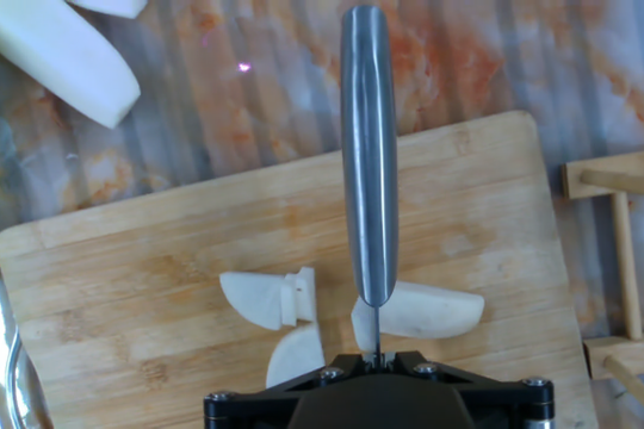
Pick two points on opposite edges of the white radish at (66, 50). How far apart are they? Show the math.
Actual size ≈ 4.6 cm
Edge pixels: (41, 84), (87, 23)
Size in the image = √((87 − 41)² + (84 − 23)²) = 76 px
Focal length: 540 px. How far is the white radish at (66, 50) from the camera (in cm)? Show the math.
Distance = focal length × actual size ÷ size in the image = 540 × 4.6 ÷ 76 = 32.7 cm
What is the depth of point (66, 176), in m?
0.346
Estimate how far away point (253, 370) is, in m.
0.337
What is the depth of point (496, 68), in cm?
33.0
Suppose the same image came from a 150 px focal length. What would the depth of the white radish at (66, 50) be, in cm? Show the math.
Distance = focal length × actual size ÷ size in the image = 150 × 4.6 ÷ 76 = 9.1 cm
